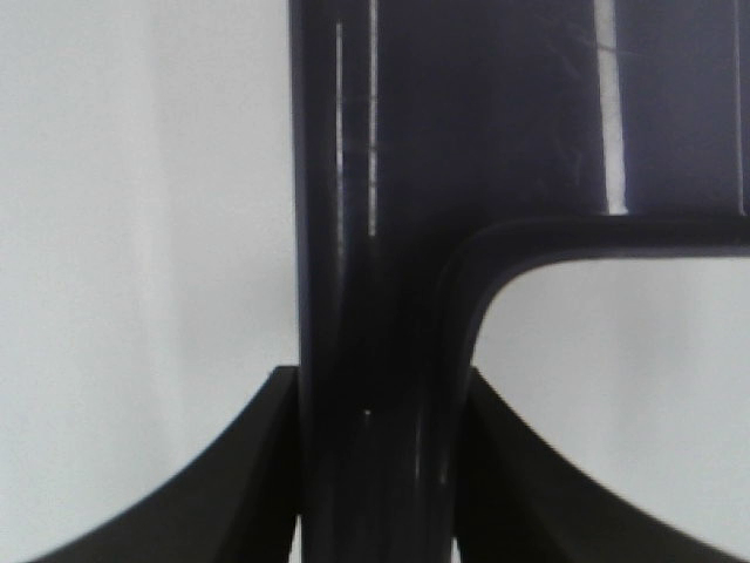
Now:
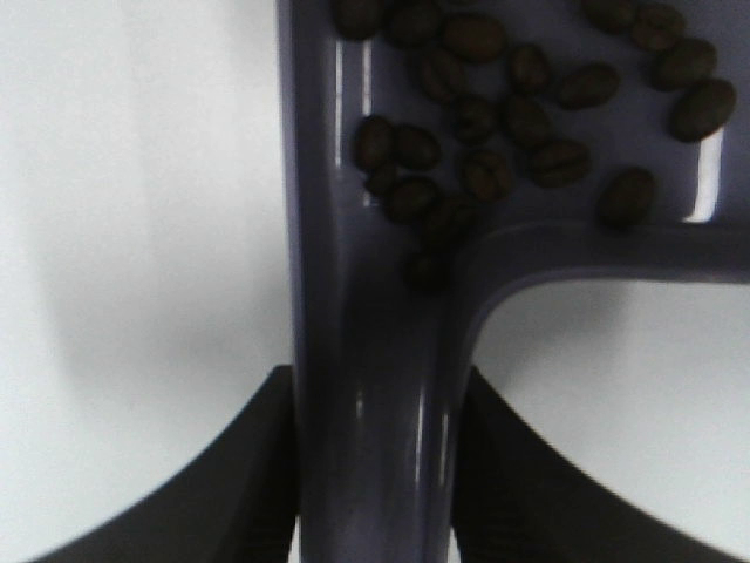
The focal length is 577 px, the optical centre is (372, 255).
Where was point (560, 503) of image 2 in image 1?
on the gripper
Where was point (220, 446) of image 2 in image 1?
on the gripper
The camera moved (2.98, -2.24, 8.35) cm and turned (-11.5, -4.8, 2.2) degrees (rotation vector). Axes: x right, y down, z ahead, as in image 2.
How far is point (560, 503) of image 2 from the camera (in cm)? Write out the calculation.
Match in image 1: it moves with the camera, so can't triangulate
Depth by eye: about 7.1 cm
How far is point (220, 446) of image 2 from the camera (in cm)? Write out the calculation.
Match in image 1: it moves with the camera, so can't triangulate
Depth by eye: about 8.6 cm
